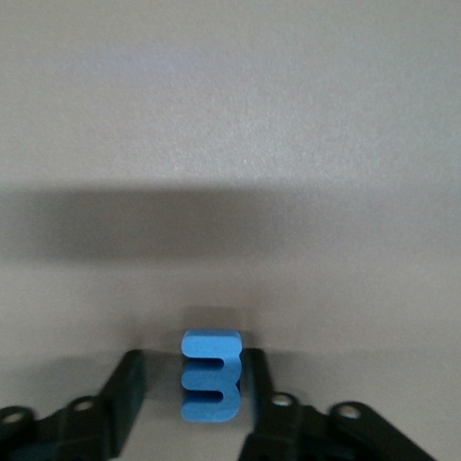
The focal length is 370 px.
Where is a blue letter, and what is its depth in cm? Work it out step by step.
Position in the image: (211, 376)
Edge pixels: (211, 329), (211, 422)
Span in the image = 422 - 329 = 93 px
Actual span ~ 3.7 cm
Distance = focal length * actual span / span in the image = 370 * 3.7 / 93 = 14.7 cm
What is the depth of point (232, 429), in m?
0.15
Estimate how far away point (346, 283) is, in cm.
14.7
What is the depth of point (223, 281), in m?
0.15
